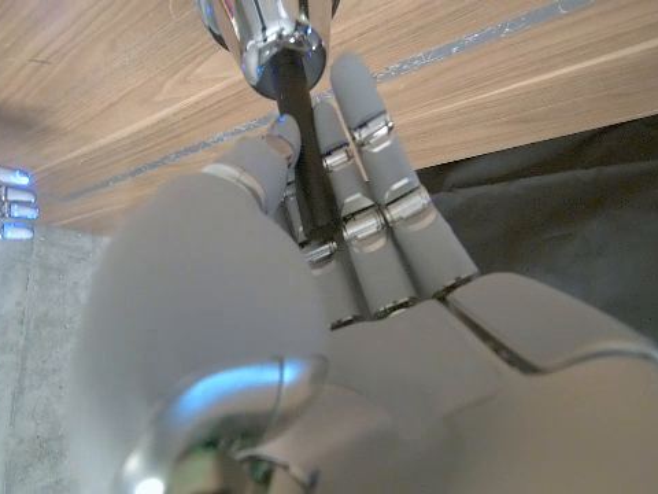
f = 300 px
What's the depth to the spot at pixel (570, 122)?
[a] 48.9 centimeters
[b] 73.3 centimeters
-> [a]
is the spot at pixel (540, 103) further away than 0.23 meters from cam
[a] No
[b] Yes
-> [b]
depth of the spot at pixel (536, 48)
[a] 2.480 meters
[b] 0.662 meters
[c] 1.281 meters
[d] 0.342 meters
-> [d]
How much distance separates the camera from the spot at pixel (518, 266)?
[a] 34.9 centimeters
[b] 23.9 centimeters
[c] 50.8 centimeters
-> [c]
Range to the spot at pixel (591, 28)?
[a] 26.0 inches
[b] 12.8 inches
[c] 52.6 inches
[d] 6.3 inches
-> [b]
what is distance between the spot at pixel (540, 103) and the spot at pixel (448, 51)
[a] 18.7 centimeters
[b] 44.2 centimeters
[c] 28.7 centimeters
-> [a]
